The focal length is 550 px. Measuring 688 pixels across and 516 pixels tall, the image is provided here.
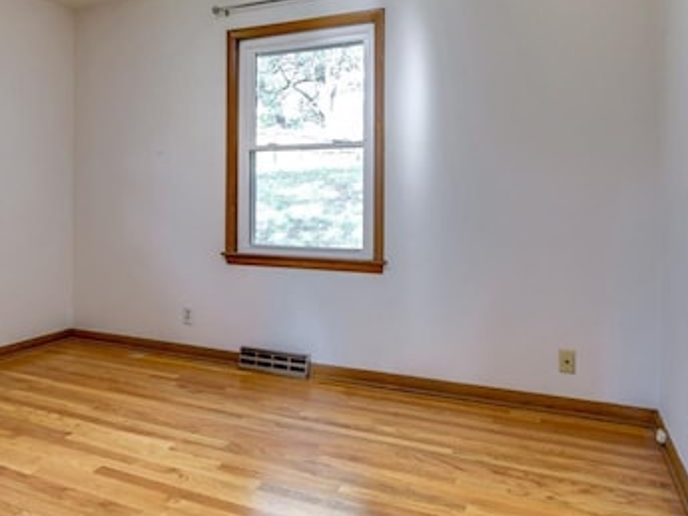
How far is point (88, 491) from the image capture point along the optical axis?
2035 mm

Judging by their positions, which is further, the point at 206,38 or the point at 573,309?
the point at 206,38

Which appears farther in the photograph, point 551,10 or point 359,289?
point 359,289

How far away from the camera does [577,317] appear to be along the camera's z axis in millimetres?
2911

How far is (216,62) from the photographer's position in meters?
3.46

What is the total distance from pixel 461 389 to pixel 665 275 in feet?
3.67

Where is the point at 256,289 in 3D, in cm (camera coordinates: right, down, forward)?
(-58, 19, 352)

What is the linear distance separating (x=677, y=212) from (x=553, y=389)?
1090 mm

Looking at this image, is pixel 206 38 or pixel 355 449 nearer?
pixel 355 449

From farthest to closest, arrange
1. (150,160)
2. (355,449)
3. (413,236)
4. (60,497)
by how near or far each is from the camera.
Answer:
(150,160)
(413,236)
(355,449)
(60,497)

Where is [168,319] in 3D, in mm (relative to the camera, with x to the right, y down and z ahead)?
(-1235, 418, 3796)

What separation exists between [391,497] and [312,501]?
0.94 ft

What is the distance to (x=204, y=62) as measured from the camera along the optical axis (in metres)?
3.49

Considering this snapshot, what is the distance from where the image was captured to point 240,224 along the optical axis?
3.54 m

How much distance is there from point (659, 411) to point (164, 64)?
3.45m

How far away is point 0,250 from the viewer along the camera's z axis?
11.5 feet

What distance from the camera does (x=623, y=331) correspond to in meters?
2.85

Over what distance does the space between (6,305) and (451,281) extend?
9.55 feet

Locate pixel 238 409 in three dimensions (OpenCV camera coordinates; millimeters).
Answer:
(-554, 757, 2872)

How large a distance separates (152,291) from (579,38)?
3.03 m

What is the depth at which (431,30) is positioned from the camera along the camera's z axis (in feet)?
9.69

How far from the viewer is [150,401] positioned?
2919 mm

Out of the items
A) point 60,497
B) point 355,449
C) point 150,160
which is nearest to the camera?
point 60,497
